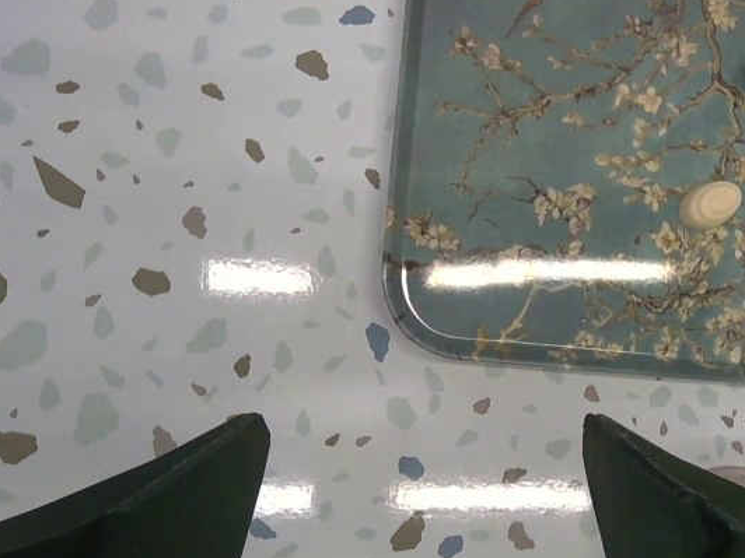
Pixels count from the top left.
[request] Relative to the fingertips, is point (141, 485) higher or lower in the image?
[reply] Point (141, 485) is lower in the image.
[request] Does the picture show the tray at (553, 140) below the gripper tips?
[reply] No.
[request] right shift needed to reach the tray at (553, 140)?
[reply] yes
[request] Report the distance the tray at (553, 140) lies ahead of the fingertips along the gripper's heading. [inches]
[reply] I'd say 8.4 in.
